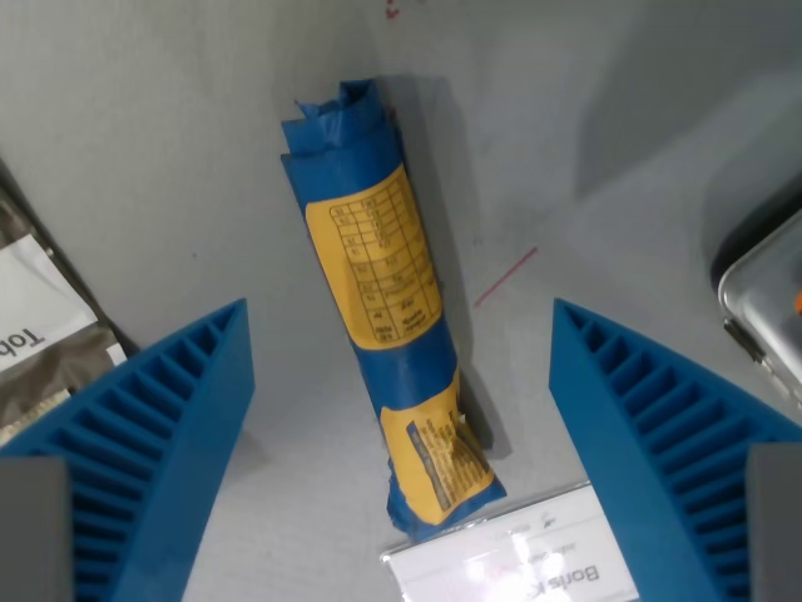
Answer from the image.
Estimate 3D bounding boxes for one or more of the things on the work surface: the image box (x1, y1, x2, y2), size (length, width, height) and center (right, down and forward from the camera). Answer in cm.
- blue and yellow packet: [282, 80, 505, 539], [14.8, 3.7, 3.4], [-0.1, 0.7, 24.6] cm

